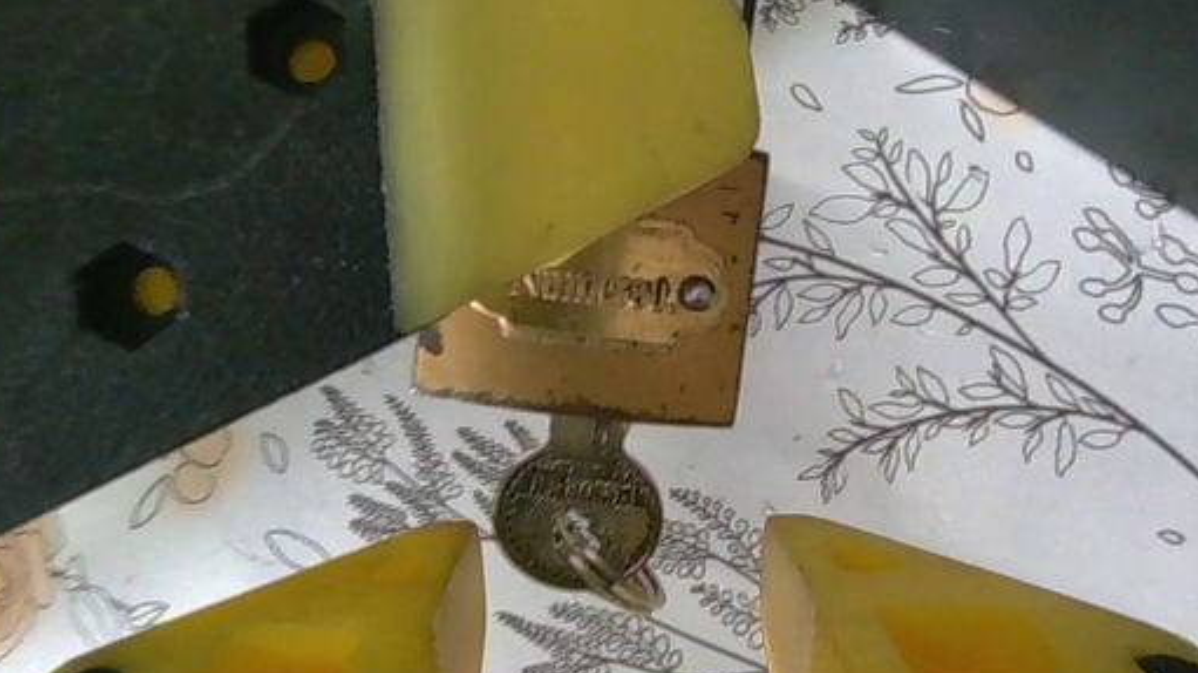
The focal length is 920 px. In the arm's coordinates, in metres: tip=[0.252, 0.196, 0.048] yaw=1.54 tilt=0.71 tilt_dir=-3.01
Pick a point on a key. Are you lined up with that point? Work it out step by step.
Key: pixel (575, 510)
Going straight down, the gripper lands at: (623, 566)
Error right in the image ≈ -0.003 m
Error up in the image ≈ 0.006 m
Image right, in the arm's axes = (cos(yaw), sin(yaw)) = (cos(1.54), sin(1.54)) = (0.031, 1.000)
Image up, in the arm's axes = (-sin(yaw), cos(yaw)) = (-1.000, 0.031)
Move = error right · image right + error up · image up = -0.003 · (0.031, 1.000) + 0.006 · (-1.000, 0.031) = (-0.006, -0.003) m
Target = tip + move = (0.252, 0.196) + (-0.006, -0.003) = (0.246, 0.193) m
Length of the move = √((-0.006)² + (-0.003)²) = 0.007 m
Lined up (within 0.02 m)? 0.007 < 0.02, so yes
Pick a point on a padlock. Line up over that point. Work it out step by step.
Padlock: pixel (629, 329)
Going straight down, the gripper lands at: (623, 566)
Error right in the image ≈ 0.003 m
Error up in the image ≈ 0.022 m
Image right, in the arm's axes = (cos(yaw), sin(yaw)) = (cos(1.54), sin(1.54)) = (0.031, 1.000)
Image up, in the arm's axes = (-sin(yaw), cos(yaw)) = (-1.000, 0.031)
Move = error right · image right + error up · image up = 0.003 · (0.031, 1.000) + 0.022 · (-1.000, 0.031) = (-0.022, 0.004) m
Target = tip + move = (0.252, 0.196) + (-0.022, 0.004) = (0.230, 0.200) m
Length of the move = √((-0.022)² + 0.004²) = 0.022 m
Lined up to begin with (within 0.02 m)? 0.022 ≥ 0.02, so no
